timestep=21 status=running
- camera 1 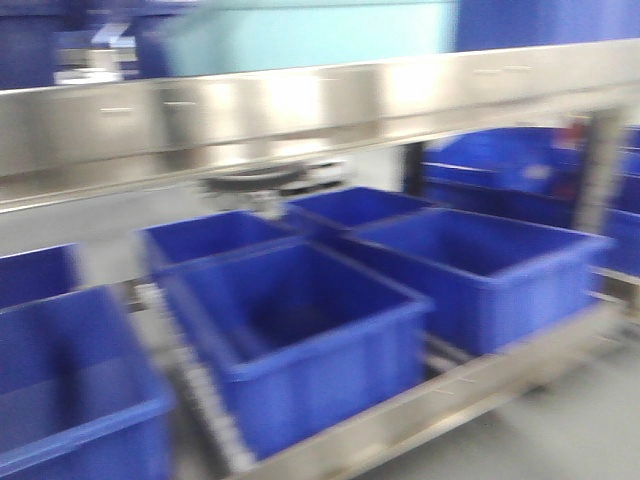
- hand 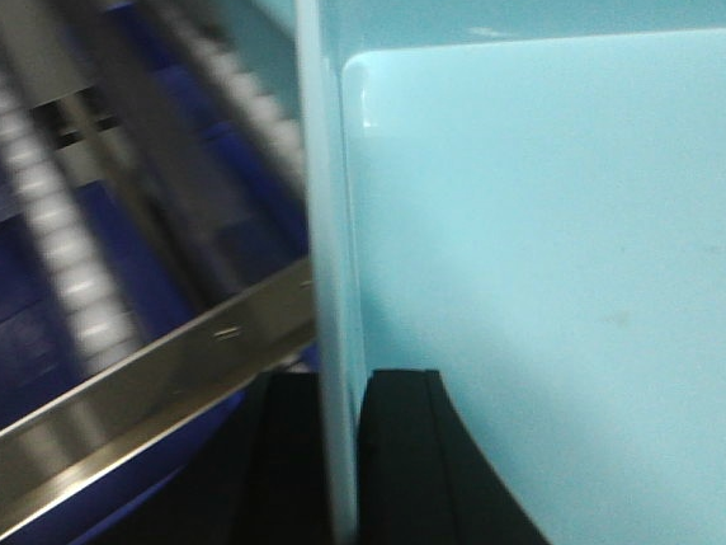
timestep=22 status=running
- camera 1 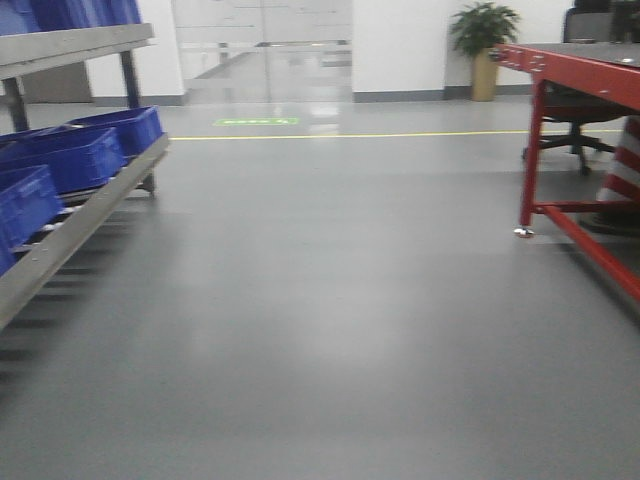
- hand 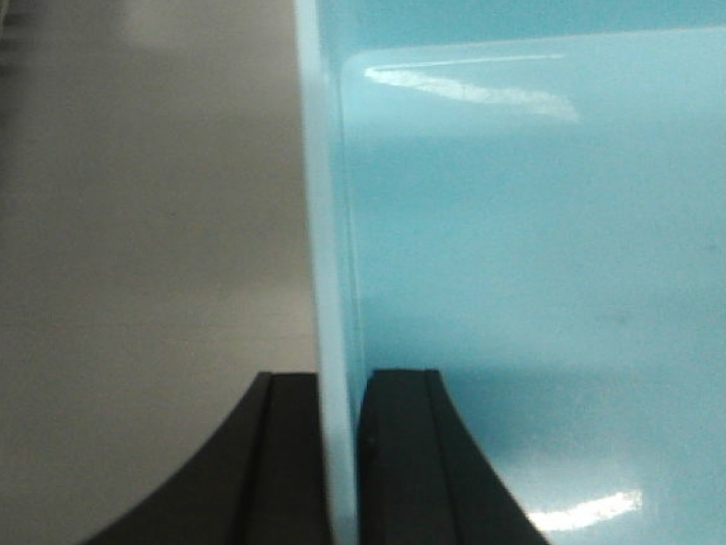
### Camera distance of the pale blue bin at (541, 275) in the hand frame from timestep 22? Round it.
The pale blue bin at (541, 275) in the hand frame from timestep 22 appears at a camera distance of 0.18 m.

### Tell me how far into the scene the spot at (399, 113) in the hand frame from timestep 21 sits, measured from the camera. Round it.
The spot at (399, 113) in the hand frame from timestep 21 lies at roughly 0.21 m from the camera.

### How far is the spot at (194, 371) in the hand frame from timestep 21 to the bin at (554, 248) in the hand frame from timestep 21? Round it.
Taking depth into account, the spot at (194, 371) in the hand frame from timestep 21 and the bin at (554, 248) in the hand frame from timestep 21 are 0.22 m apart.

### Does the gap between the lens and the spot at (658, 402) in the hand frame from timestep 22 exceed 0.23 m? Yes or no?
no

